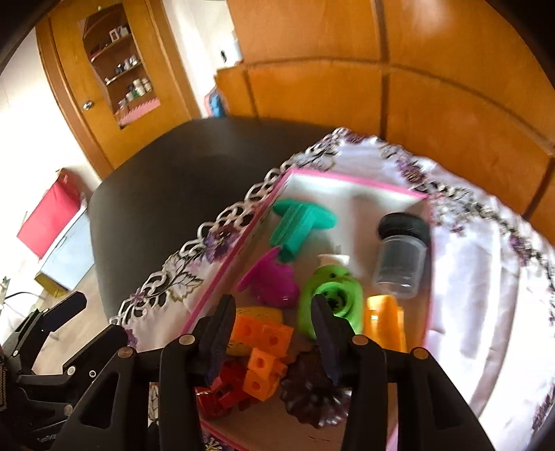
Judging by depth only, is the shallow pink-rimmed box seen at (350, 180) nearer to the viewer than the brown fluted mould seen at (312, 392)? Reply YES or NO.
NO
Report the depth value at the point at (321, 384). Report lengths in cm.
Maybe 11.2 centimeters.
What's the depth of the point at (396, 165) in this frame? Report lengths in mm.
Approximately 284 millimeters.
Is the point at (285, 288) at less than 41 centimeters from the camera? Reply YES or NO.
YES
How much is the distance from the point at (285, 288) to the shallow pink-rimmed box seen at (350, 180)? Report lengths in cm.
Straight line: 16.0 centimeters.
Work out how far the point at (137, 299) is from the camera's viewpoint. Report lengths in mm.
Maybe 229 millimeters.
